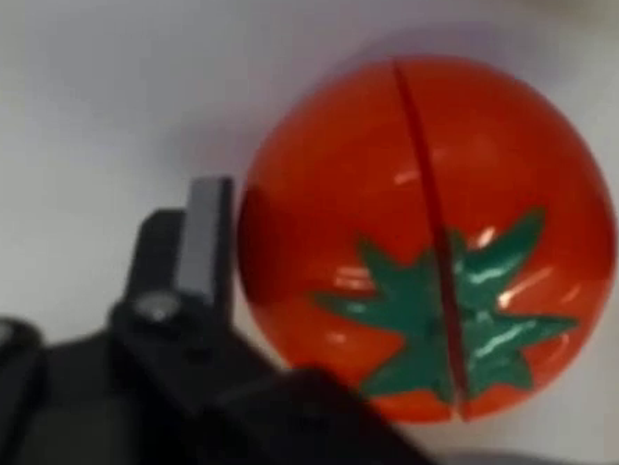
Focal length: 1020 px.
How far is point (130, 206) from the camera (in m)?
0.185
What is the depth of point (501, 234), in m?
0.140
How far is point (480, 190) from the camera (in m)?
0.139
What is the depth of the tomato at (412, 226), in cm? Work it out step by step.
Actual size ≈ 5.6 cm
Edge pixels: (262, 144), (594, 325)
Size in the image = sqrt((594 - 262)^2 + (325 - 144)^2) = 378 px
Depth = focal length * actual size / size in the image = 1020 * 5.6 / 378 = 15.1 cm
